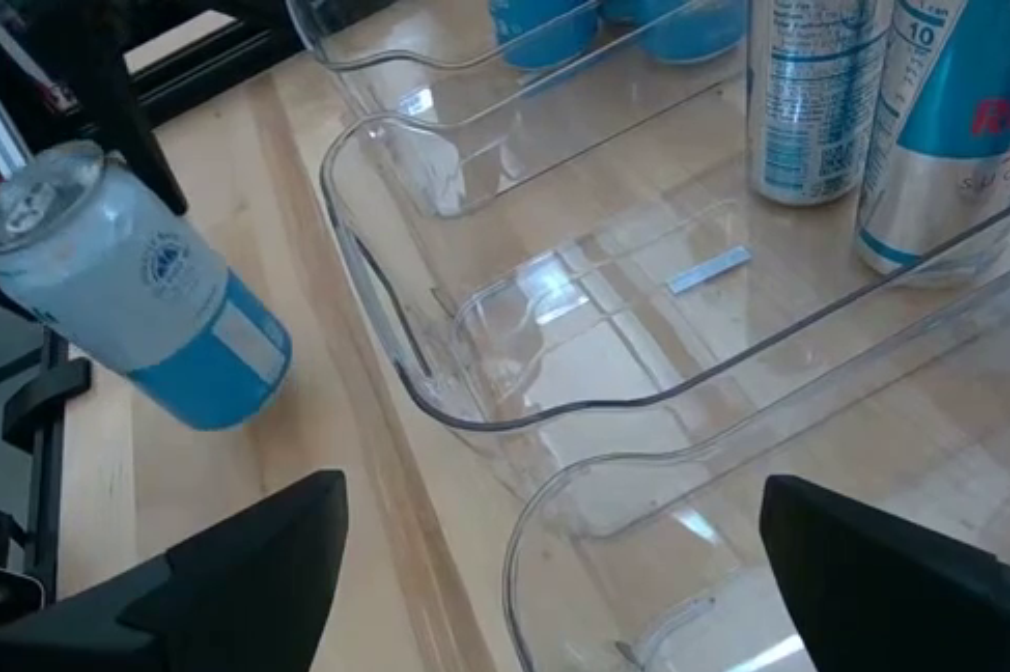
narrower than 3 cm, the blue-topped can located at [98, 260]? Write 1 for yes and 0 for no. 0
